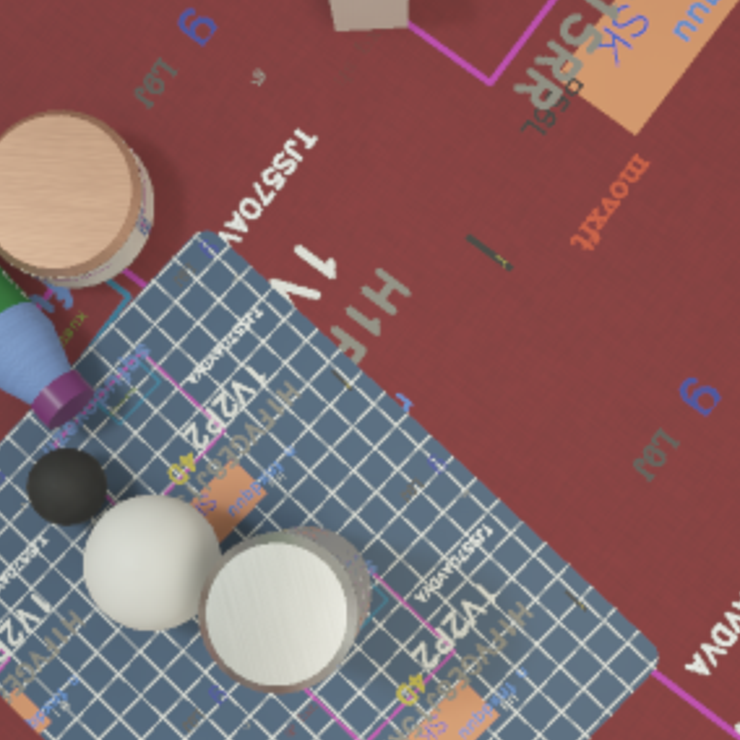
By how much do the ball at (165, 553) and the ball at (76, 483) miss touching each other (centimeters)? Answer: 1
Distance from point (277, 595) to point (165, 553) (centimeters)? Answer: 9
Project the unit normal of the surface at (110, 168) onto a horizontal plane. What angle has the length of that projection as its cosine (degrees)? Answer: 89
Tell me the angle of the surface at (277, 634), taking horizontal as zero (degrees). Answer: 0
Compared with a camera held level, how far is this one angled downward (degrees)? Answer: 83
